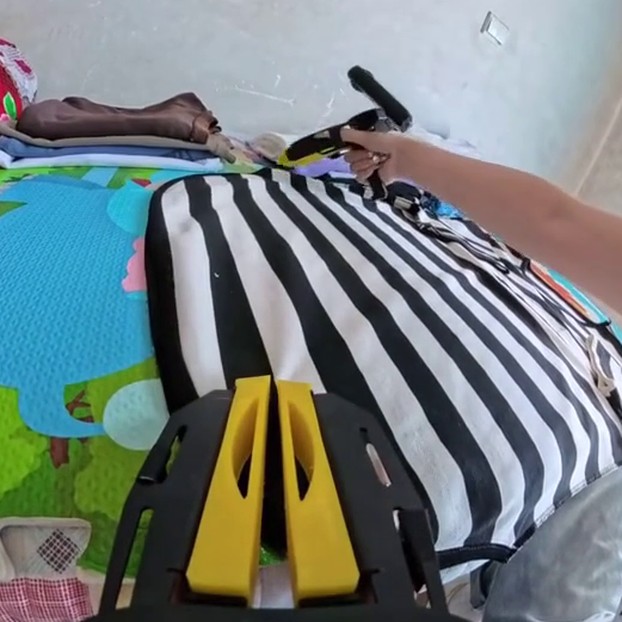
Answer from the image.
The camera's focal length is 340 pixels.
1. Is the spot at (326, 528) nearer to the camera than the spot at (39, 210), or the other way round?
spot at (326, 528)
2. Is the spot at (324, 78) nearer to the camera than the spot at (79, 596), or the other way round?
spot at (79, 596)
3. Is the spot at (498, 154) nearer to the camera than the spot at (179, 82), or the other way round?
spot at (179, 82)
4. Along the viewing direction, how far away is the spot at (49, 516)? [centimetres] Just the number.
13.2
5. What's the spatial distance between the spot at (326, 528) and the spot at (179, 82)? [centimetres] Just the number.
134.9
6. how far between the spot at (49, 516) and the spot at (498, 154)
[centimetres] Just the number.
215.7
